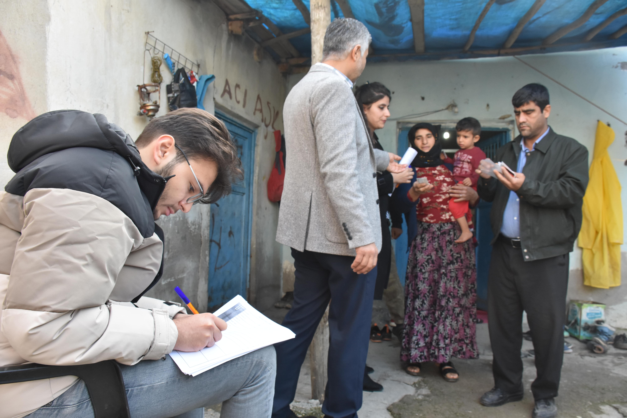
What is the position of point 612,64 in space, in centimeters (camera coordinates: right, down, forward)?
(322, -156, 445)

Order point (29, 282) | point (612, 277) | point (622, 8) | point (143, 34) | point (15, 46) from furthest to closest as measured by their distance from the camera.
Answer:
point (612, 277)
point (622, 8)
point (143, 34)
point (15, 46)
point (29, 282)

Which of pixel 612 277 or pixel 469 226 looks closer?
pixel 469 226

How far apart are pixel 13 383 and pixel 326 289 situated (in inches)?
53.2

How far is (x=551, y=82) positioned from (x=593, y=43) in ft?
1.78

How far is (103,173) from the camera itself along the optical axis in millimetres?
905

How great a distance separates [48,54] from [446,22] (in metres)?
3.36

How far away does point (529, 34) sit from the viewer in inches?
165

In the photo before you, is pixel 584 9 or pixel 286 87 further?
pixel 286 87

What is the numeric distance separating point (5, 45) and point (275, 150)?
344 centimetres

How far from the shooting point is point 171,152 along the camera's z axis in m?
1.18

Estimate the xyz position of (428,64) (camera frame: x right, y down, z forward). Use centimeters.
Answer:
(139, -176, 500)

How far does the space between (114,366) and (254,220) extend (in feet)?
12.7

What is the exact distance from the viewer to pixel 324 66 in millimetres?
1986

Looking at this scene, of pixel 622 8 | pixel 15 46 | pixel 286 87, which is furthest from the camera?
pixel 286 87

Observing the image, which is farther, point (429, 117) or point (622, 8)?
point (429, 117)

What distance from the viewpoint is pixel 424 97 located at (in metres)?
5.00

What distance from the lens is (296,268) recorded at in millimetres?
2109

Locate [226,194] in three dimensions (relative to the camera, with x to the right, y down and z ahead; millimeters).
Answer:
(-317, -53, 1510)

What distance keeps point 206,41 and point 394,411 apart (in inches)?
129

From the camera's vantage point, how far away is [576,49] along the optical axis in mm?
4250

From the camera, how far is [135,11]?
2766mm

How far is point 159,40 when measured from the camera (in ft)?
9.88
